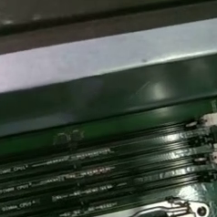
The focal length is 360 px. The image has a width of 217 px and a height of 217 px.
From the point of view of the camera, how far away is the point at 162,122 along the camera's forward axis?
220 mm

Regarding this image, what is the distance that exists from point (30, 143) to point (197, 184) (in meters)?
0.100

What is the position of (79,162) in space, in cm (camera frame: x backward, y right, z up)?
(-20.8, -1.7, -3.1)

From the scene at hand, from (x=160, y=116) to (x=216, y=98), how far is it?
39mm

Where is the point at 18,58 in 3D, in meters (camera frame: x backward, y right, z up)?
(-0.061, -0.016, 0.009)

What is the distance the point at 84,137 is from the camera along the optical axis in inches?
8.31

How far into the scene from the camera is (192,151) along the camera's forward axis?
0.217m

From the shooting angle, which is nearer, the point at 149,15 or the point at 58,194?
the point at 149,15

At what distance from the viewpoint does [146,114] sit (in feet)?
0.719

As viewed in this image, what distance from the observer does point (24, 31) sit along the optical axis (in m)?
0.062

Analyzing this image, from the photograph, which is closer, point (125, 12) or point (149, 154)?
point (125, 12)

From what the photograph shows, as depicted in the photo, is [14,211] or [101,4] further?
[14,211]

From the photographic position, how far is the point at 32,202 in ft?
0.656

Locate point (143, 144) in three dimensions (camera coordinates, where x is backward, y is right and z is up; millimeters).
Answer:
(-215, 20, -21)

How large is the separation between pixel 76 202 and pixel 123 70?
152mm

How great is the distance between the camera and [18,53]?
0.061 meters

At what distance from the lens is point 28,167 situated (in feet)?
0.664

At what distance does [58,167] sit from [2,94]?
0.149 metres

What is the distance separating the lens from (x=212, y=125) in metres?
0.210

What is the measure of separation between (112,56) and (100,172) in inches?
5.97
